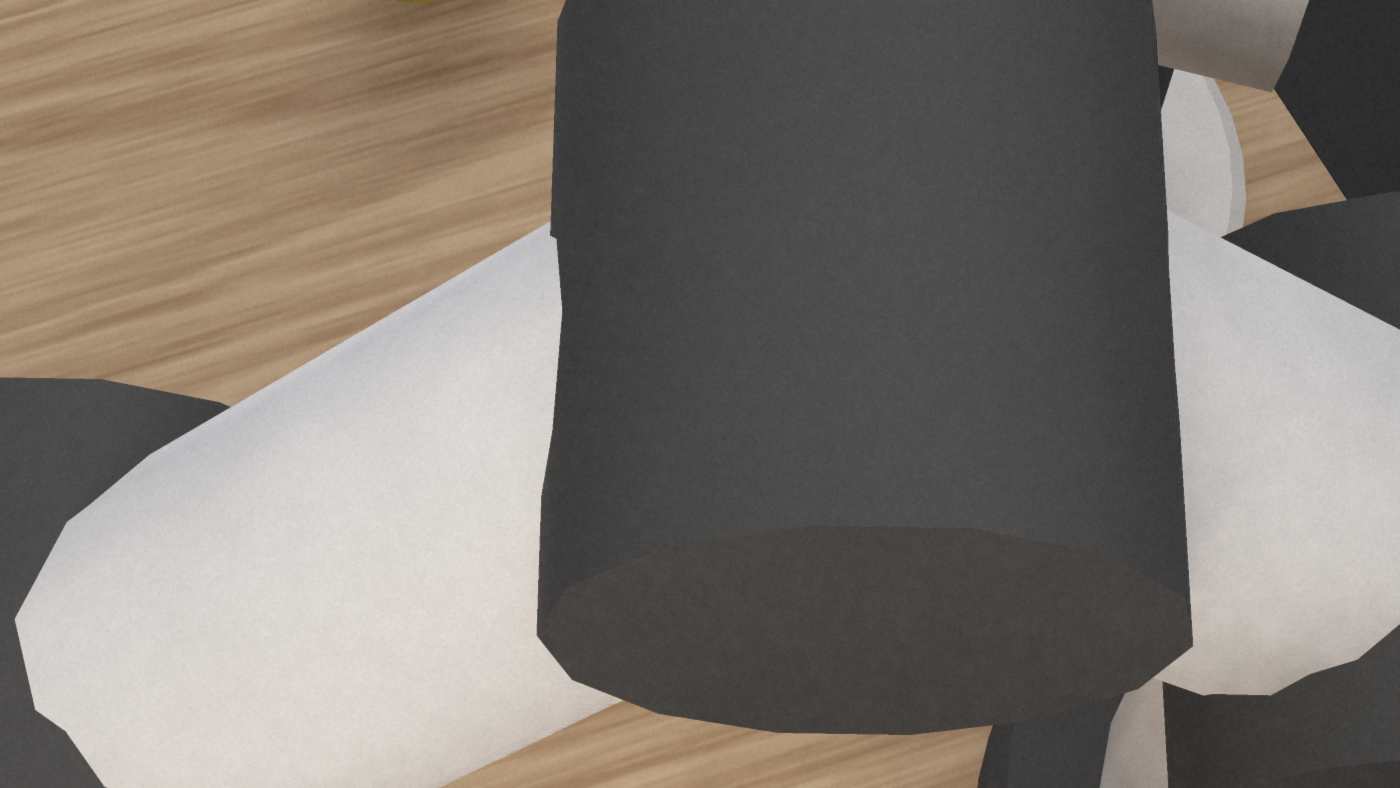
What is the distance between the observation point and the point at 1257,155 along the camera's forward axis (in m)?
0.741

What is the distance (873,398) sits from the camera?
36.4cm

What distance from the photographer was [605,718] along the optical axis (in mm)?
680

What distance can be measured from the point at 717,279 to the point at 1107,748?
0.959ft

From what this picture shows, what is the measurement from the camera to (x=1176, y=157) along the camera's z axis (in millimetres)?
701

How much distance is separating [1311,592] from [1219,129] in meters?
0.281

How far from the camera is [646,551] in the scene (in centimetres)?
36.7

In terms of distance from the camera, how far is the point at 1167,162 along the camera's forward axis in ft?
2.298

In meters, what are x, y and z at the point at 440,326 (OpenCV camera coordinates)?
(-0.038, -0.010, 0.422)

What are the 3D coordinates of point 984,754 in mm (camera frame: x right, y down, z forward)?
(66, 83, 672)

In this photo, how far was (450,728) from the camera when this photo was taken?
0.432m

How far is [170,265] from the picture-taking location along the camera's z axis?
2.380 feet

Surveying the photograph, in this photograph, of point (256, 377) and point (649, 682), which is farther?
point (256, 377)

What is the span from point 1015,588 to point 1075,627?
0.018 m

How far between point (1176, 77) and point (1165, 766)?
0.206 metres

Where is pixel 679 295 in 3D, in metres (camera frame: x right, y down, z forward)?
(-0.003, -0.013, 0.378)

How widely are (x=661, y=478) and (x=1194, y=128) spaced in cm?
36.6

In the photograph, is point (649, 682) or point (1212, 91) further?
point (1212, 91)

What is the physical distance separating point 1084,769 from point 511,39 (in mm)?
247

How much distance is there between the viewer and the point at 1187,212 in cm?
69.5
